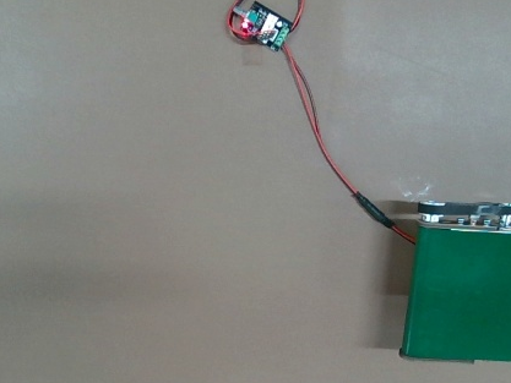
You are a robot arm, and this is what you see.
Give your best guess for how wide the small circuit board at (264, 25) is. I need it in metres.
0.035 metres

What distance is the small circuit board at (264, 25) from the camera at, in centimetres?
51.5 centimetres

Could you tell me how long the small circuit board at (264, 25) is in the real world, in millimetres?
50 millimetres

